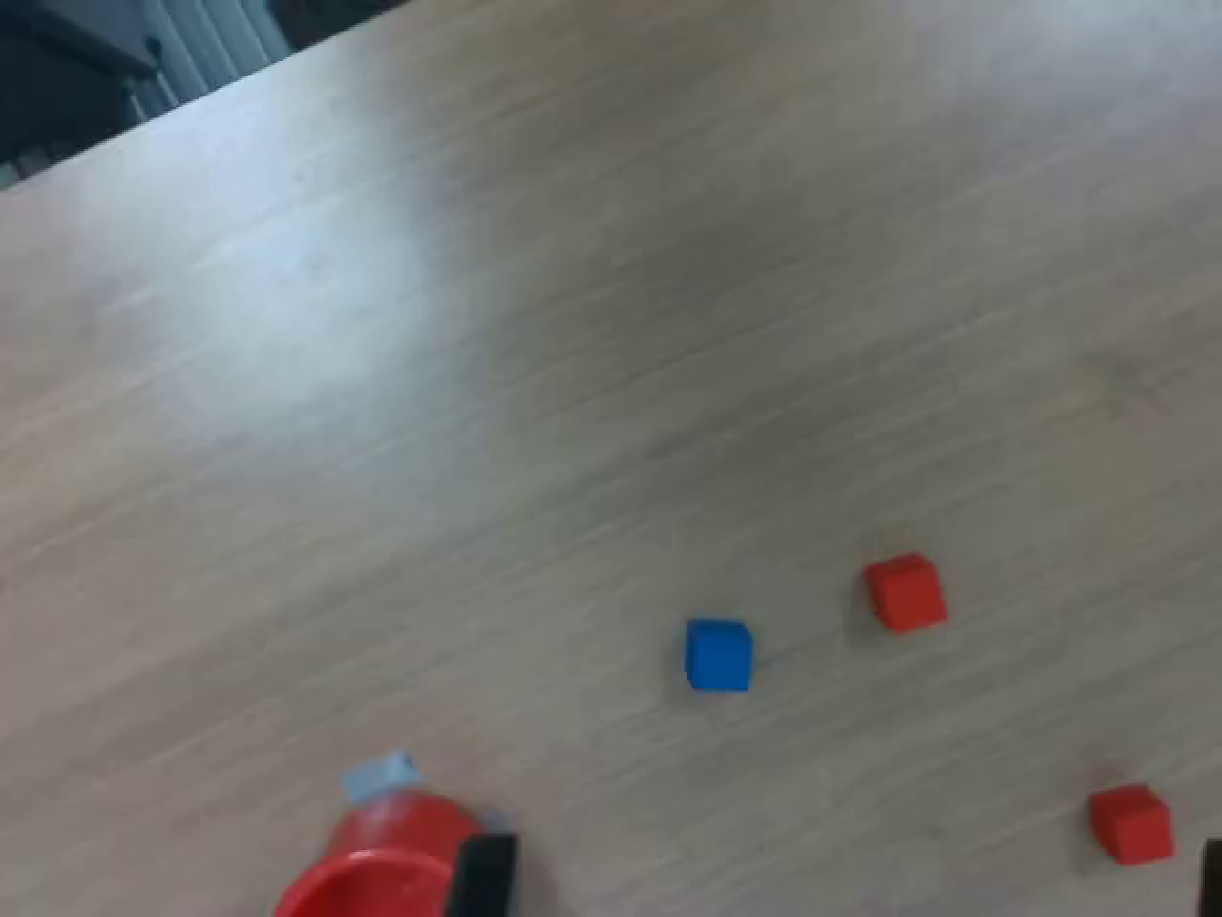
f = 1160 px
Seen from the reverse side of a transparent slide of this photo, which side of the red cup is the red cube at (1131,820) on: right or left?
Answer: left
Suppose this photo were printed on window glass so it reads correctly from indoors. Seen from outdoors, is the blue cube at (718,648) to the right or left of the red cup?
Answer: left
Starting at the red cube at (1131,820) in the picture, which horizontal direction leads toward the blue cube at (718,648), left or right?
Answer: left
